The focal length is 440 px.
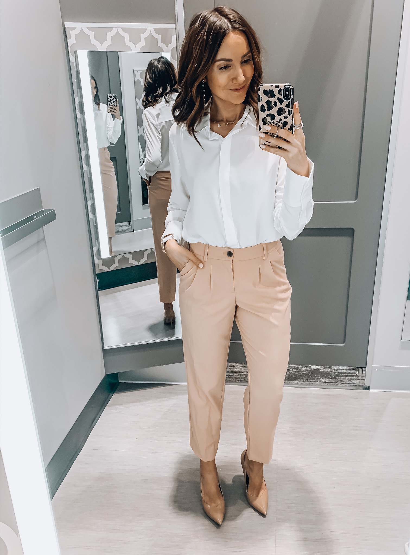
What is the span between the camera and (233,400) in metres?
1.73

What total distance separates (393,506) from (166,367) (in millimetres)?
947

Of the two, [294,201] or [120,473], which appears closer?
[294,201]

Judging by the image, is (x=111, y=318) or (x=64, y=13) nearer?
(x=64, y=13)

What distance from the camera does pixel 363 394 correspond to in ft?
5.73

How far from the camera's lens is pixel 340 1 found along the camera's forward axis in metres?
1.38

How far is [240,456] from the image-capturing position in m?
1.43

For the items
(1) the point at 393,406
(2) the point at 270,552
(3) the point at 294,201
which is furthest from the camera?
(1) the point at 393,406

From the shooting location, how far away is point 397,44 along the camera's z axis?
1397 mm

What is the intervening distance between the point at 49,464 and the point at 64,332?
1.28 feet

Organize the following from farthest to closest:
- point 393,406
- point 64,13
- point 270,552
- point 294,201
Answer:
point 393,406, point 64,13, point 270,552, point 294,201

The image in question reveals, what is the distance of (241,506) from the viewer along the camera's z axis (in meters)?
1.25

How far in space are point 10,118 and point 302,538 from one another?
4.16 feet

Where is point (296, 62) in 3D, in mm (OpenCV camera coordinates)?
(305, -720, 1456)

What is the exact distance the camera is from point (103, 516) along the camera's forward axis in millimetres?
1226

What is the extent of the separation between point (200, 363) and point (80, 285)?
0.58m

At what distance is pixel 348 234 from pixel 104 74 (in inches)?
39.9

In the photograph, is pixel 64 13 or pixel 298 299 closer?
pixel 64 13

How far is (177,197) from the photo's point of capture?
116cm

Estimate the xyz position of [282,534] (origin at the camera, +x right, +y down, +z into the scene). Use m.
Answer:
(0.20, 0.68, 1.15)

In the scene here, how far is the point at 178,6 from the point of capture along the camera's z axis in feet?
4.54

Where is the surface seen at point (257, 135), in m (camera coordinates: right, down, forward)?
(0.12, -0.33, 1.00)

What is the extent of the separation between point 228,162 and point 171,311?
808 millimetres
